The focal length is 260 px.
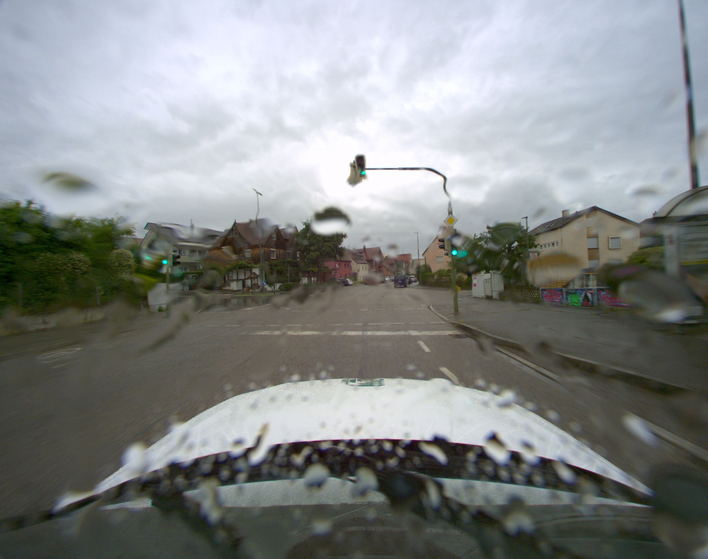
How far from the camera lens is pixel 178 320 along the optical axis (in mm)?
10622

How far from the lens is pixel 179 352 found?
5680 mm

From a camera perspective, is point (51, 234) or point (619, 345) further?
point (51, 234)

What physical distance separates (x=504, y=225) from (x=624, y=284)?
24910 millimetres

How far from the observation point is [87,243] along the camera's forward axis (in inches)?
440

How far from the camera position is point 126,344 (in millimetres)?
6442

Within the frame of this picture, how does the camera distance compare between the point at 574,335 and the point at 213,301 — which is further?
the point at 213,301

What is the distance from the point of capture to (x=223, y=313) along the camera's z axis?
41.6 feet

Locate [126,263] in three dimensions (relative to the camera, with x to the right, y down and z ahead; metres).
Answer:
(-11.35, -0.71, 12.95)

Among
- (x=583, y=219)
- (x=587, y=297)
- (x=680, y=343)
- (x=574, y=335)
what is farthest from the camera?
(x=583, y=219)

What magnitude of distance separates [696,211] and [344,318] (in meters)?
9.31

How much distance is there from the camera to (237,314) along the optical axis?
490 inches

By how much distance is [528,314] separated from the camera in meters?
9.03

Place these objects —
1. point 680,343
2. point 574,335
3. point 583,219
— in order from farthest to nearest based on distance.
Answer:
point 583,219 → point 574,335 → point 680,343

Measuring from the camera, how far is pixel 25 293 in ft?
30.0

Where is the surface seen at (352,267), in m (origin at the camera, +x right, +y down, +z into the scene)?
(-1.57, -2.65, 67.57)

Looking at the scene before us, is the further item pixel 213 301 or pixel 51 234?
pixel 213 301

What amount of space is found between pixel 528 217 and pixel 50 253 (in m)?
27.8

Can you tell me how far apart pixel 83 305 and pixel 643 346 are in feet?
55.0

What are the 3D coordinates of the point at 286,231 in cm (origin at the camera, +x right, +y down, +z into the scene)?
(-1162, -748, 4280)

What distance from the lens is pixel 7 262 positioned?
8.89 meters

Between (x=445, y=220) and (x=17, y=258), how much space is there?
51.0 feet

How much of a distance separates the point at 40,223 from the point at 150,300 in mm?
5020
